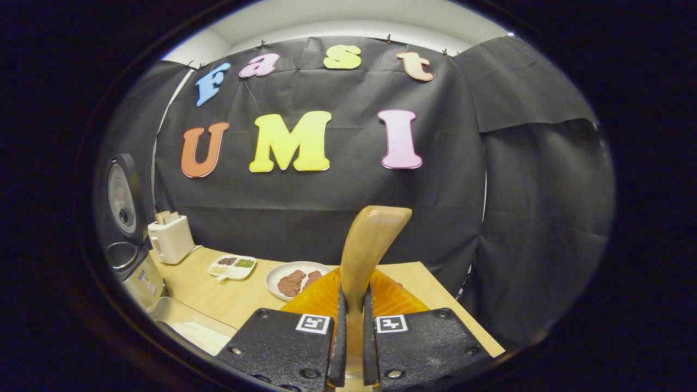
Say whether point (342, 176) is located less than 60 inches from the camera that shot this.
yep
Where in the image do you see the small divided tray, and how far from the camera (in inches)? Answer null if you can't see it.
(232, 267), 18.0 inches
